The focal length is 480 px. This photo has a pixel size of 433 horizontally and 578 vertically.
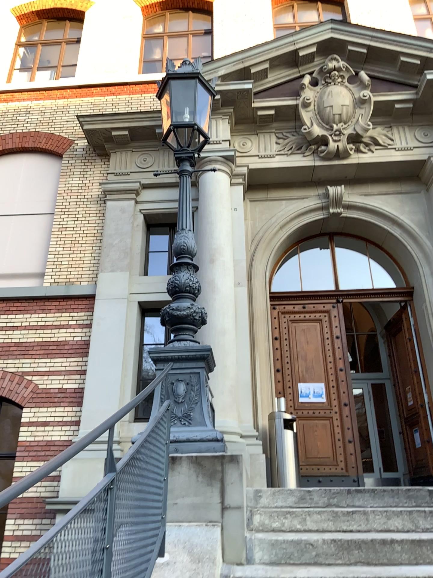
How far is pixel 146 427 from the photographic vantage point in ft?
7.80

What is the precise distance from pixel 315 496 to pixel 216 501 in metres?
0.90

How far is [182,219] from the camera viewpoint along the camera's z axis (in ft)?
13.9

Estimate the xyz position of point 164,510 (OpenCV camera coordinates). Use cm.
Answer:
(-26, 115, 242)

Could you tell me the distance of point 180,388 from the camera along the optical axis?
3412 millimetres

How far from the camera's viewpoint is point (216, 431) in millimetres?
3205

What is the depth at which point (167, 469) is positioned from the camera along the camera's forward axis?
9.79 feet

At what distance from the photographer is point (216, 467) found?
9.82ft

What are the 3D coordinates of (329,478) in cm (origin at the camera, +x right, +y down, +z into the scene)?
(84, 145, 355)

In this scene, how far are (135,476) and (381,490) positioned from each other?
2.00m

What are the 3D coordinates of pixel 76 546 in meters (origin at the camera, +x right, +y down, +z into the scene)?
(-0.42, 0.80, 1.47)

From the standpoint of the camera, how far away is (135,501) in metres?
2.11

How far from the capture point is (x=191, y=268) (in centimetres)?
397

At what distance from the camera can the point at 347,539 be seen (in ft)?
8.92
